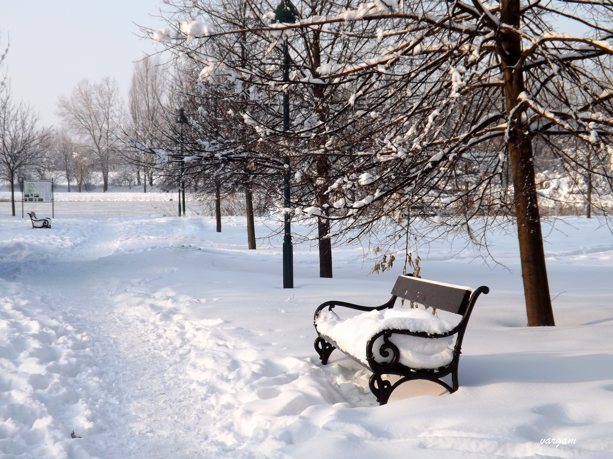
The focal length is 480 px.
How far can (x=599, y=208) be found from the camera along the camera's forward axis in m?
4.76

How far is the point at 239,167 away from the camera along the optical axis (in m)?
10.2

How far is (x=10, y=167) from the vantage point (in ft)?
87.7

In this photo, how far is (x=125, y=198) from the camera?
54.9 metres

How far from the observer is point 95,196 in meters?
56.9

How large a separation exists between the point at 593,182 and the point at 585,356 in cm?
252

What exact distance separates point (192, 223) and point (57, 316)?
68.0 ft

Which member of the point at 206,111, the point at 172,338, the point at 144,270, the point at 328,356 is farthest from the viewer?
the point at 206,111

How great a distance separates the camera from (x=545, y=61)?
16.8 feet

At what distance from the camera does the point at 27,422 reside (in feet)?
10.2

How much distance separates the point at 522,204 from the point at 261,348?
334cm

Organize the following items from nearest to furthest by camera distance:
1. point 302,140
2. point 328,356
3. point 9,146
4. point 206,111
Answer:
point 328,356, point 302,140, point 206,111, point 9,146

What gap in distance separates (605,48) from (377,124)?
2.53m

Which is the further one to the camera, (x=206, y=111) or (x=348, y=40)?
(x=206, y=111)

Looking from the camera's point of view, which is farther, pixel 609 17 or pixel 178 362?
pixel 609 17

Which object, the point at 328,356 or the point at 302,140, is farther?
the point at 302,140

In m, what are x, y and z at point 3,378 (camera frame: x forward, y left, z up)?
(3.77, 2.37, -1.17)

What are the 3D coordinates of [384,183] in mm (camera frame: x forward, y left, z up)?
(5344, -861, 515)

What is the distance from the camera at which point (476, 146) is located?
6.53m

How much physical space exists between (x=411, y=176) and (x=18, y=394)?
13.2ft

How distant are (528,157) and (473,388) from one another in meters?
3.26

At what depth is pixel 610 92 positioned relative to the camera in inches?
201

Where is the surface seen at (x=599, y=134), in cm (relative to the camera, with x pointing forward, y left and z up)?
(482, -293, 95)
